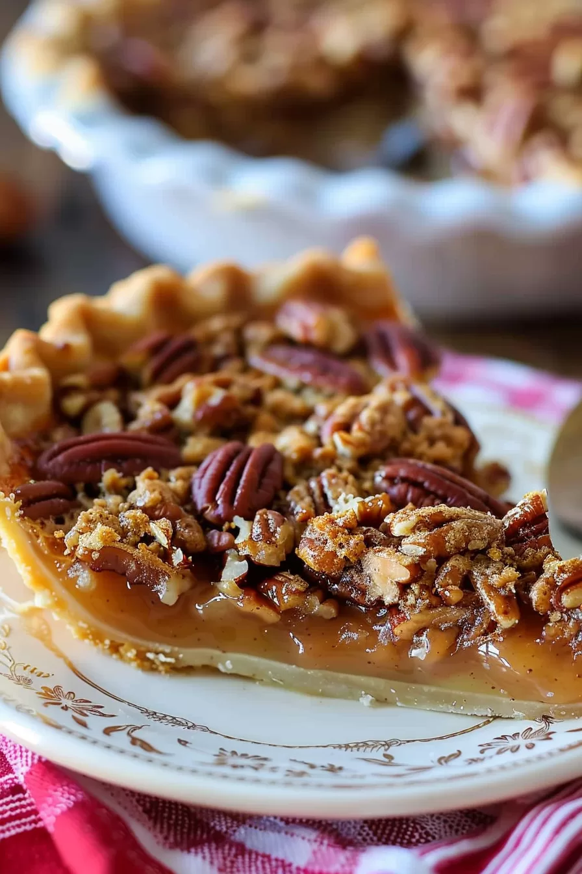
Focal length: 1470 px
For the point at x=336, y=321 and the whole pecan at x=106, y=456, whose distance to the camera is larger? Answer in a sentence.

Comparing how far the point at x=336, y=321 and the whole pecan at x=106, y=456 are from the camera, the farther is the point at x=336, y=321.

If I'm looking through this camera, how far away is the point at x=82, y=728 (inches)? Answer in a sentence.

Measured from the camera, the point at x=82, y=728 is 10.8 in away.

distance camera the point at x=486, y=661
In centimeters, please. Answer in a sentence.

Relative to the camera, the point at x=486, y=661 sits at a depth of 29.4 cm.

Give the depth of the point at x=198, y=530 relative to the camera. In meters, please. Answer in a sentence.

Relative to the camera, the point at x=198, y=530 sits at a depth of 0.299 m.

